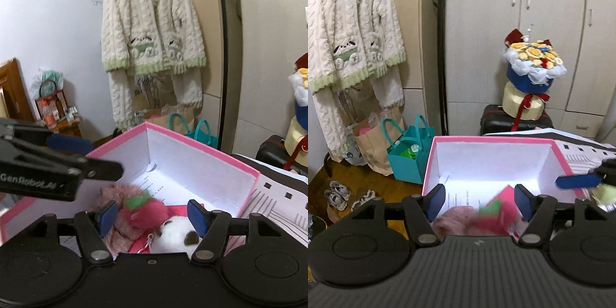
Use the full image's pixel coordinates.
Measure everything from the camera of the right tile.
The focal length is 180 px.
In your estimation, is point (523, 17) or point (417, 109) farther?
point (417, 109)

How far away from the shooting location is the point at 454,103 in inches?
38.31

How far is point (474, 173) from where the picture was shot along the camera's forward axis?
333 millimetres

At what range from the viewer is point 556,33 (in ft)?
2.095

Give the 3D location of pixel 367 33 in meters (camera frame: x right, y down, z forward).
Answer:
(-0.455, -0.544, 0.591)

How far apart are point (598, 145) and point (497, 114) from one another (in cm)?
49.1

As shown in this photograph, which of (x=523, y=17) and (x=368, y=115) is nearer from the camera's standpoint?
(x=523, y=17)

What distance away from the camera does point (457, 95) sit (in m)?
0.940

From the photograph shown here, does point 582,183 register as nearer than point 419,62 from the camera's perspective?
Yes

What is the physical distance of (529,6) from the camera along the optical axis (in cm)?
56.9

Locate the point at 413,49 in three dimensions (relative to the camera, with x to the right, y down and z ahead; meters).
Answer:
(-0.299, -0.603, 0.875)

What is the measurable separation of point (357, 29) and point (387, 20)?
197mm

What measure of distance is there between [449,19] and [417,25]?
229mm

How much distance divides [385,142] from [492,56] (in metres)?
0.728

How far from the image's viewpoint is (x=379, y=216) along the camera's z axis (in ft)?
0.252

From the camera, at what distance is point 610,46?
23.23 inches

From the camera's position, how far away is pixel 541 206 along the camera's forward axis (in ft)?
0.287
